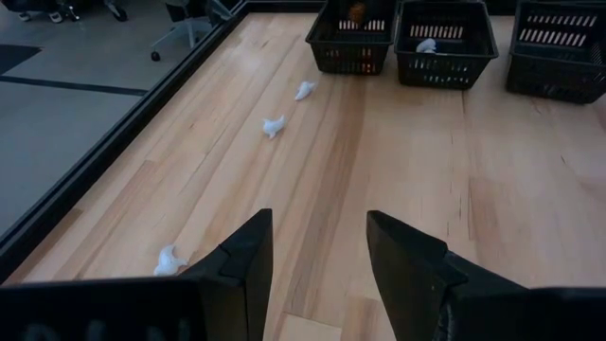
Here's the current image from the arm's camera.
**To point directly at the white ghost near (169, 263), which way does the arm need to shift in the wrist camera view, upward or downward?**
Down.

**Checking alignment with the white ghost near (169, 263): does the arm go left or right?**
Left.

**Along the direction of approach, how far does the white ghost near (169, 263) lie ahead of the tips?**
About 4.7 in.

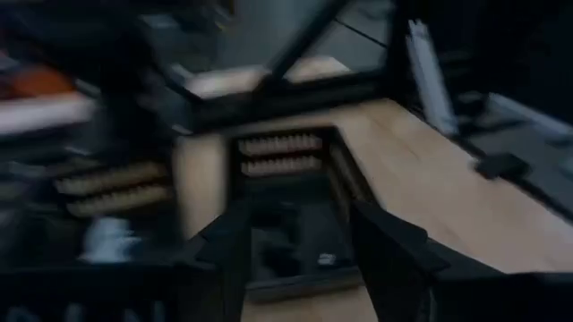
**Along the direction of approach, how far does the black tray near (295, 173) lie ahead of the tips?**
About 6.9 in.

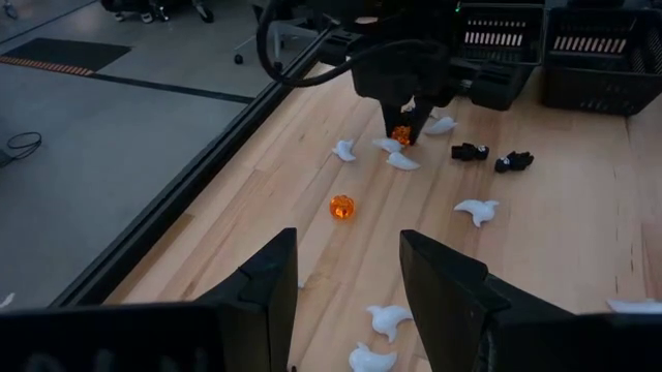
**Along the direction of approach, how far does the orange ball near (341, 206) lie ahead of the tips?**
About 7.3 in.

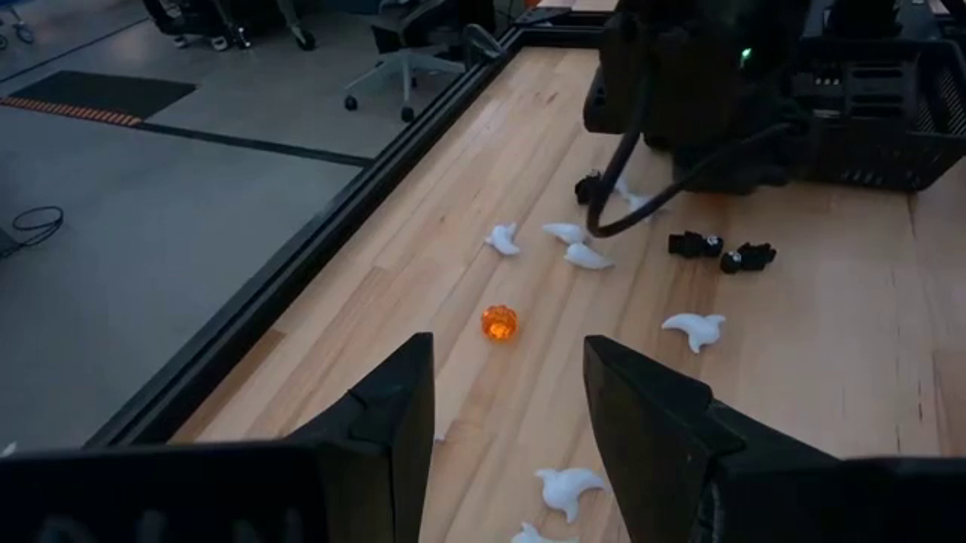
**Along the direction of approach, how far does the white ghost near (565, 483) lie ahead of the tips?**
About 3.6 in.

